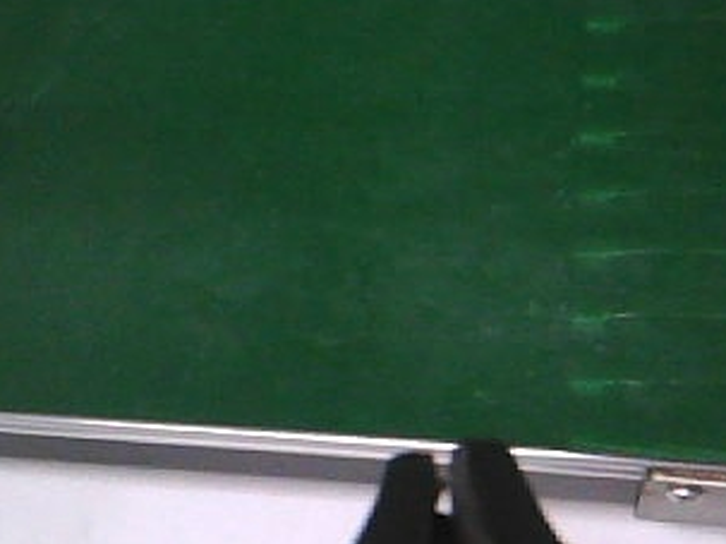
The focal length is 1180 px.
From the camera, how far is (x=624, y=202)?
265mm

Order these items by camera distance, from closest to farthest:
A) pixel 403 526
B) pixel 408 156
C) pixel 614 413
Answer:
pixel 403 526, pixel 614 413, pixel 408 156

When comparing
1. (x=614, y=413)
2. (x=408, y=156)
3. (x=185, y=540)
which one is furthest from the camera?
(x=185, y=540)

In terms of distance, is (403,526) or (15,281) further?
(15,281)

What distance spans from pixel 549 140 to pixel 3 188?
131mm

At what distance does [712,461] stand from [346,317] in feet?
0.279

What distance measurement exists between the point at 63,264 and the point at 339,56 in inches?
3.21

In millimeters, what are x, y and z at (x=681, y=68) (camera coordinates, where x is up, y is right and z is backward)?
(48, 75, -272)

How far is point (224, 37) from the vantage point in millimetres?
293

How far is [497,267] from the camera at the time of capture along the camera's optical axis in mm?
265

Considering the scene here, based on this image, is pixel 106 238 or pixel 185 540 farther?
pixel 185 540

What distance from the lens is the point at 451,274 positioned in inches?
10.46

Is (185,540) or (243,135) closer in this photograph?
(243,135)

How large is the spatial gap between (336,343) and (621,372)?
2.48 inches

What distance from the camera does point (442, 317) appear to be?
0.863ft

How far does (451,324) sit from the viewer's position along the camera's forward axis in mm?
262

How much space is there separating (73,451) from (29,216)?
6.3cm

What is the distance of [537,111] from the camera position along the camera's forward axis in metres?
0.275

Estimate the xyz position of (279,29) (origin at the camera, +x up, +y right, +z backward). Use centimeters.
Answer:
(6.0, -2.1, -29.1)

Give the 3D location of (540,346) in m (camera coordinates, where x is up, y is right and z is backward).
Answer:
(-0.016, 0.039, -0.258)

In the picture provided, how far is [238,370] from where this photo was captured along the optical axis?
0.266 m

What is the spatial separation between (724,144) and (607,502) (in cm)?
10.3

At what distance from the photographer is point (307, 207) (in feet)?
0.906
